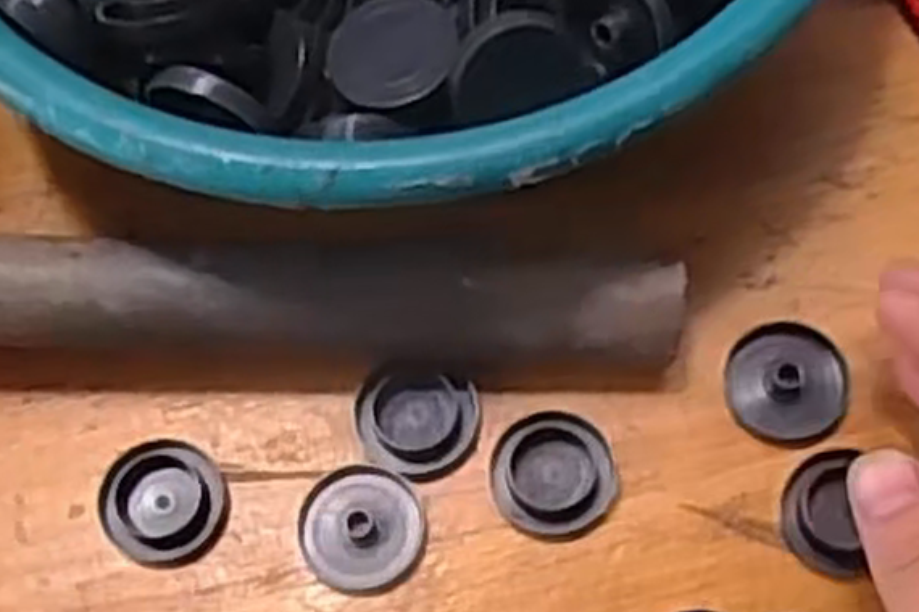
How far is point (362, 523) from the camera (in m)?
0.331
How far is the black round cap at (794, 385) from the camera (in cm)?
34.1
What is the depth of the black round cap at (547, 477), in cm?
33.5
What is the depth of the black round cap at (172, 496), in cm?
33.6
